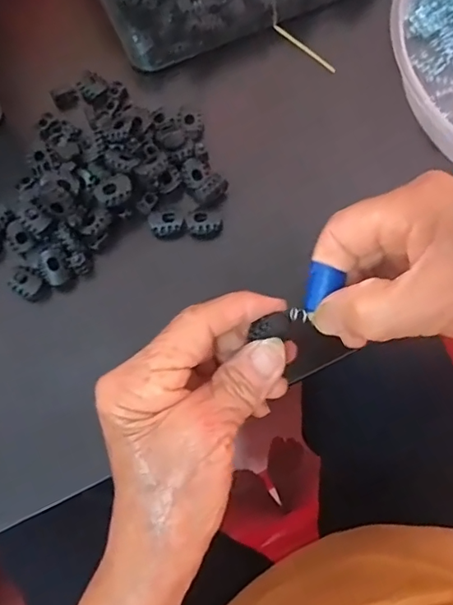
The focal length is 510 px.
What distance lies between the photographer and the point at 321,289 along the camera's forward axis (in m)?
0.23

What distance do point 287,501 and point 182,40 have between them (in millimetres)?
626

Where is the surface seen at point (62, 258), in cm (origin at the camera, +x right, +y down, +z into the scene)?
(-9.5, -2.6, 29.6)

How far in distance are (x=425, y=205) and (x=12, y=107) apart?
11.12 inches

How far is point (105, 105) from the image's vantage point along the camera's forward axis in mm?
335

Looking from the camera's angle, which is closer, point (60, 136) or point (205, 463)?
point (205, 463)

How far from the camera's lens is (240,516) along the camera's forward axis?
2.307ft

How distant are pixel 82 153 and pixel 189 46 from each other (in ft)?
0.34

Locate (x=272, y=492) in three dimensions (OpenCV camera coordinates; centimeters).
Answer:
(6.8, 28.2, 75.8)

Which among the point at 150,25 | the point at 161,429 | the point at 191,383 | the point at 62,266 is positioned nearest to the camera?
the point at 161,429

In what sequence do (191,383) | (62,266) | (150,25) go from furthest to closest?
(150,25) > (62,266) > (191,383)

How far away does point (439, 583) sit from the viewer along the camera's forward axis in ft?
0.94

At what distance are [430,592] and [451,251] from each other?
0.20m

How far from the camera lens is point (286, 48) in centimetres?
35.9

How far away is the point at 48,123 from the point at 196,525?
0.27m

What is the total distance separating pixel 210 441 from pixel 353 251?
3.95 inches

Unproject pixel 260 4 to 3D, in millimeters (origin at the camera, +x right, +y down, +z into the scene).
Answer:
(23, -201, 339)

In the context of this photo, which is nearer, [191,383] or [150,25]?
[191,383]

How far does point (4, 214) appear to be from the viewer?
31.3 centimetres

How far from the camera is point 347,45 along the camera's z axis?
359mm

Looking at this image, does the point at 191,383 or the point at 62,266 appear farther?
the point at 62,266

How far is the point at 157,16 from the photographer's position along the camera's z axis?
1.083ft

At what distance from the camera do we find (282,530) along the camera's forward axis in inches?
26.81
